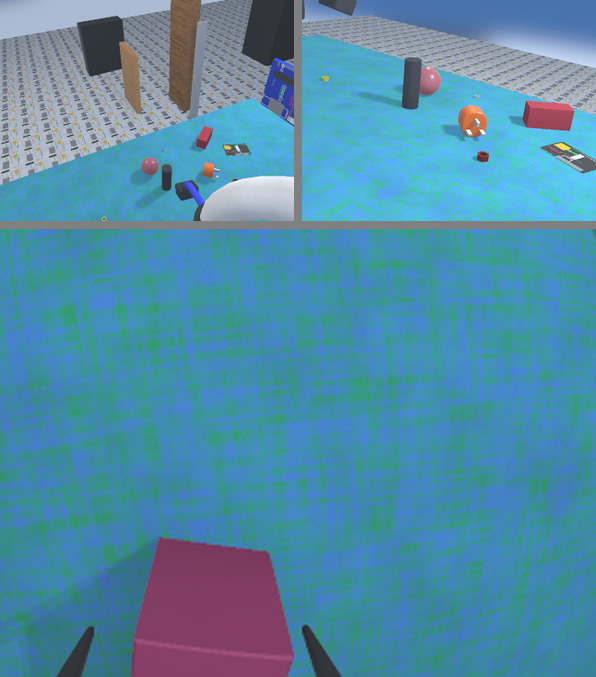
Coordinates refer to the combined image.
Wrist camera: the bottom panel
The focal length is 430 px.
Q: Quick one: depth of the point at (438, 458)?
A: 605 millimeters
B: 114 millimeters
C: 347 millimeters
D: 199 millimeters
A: D
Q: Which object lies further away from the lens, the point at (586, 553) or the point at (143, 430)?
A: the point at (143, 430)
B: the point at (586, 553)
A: B
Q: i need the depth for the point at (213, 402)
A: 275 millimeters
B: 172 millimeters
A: B
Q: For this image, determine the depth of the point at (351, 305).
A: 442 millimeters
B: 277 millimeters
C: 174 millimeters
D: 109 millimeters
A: C
